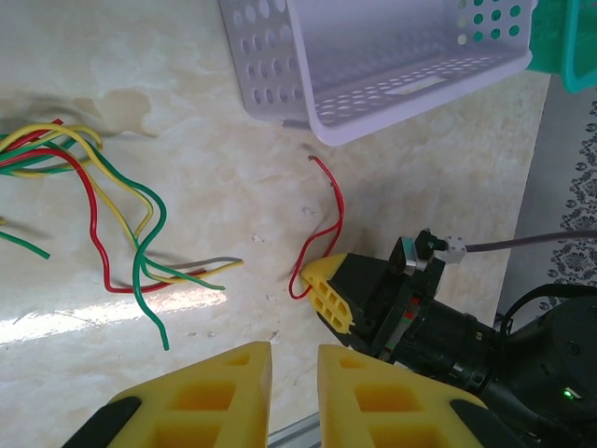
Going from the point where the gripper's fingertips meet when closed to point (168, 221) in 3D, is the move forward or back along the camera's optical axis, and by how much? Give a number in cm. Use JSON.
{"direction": "forward", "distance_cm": 14.6}

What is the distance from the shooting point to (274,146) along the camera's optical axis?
27.5 centimetres

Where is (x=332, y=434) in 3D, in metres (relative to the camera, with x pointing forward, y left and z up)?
(0.068, -0.007, -0.038)

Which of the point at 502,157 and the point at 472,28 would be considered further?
the point at 502,157

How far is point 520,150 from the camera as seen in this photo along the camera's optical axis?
52.9 cm

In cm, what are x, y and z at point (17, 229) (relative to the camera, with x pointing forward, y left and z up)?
(19.1, 14.5, -0.1)

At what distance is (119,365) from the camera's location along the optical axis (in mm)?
242

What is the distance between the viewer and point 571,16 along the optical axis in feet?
0.95

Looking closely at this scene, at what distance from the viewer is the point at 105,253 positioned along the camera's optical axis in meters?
0.21

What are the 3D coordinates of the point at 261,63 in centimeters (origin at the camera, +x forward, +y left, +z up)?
(21.2, 1.8, 9.5)

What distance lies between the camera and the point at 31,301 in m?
0.20

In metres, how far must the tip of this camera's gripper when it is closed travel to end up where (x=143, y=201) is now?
0.17

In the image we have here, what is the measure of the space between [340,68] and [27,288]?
261mm

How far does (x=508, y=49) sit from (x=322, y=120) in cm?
22.3

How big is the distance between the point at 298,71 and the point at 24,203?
15.8cm

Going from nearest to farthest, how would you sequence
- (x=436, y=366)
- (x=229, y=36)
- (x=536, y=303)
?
(x=229, y=36)
(x=436, y=366)
(x=536, y=303)

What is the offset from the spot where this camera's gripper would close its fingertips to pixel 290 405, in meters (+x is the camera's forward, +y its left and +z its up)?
(0.260, 0.003, -0.139)

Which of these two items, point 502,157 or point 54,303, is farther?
point 502,157

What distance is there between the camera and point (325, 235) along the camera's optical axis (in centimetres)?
32.8

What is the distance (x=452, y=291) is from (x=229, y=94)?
1.334 ft

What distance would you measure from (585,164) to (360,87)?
1.610 ft

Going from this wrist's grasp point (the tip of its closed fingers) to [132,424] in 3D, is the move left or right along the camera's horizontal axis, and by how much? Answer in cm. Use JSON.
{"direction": "left", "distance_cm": 2.6}

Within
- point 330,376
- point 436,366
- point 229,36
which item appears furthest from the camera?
point 436,366

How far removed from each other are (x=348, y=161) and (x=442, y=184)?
0.527 ft

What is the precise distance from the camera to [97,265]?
219mm

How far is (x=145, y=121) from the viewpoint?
8.55 inches

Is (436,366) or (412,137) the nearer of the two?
(436,366)
